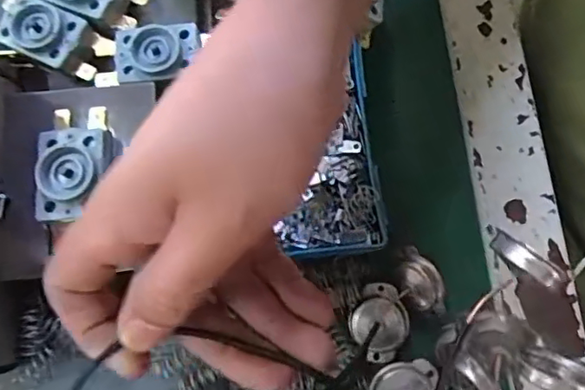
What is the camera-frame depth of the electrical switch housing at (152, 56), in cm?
26.2
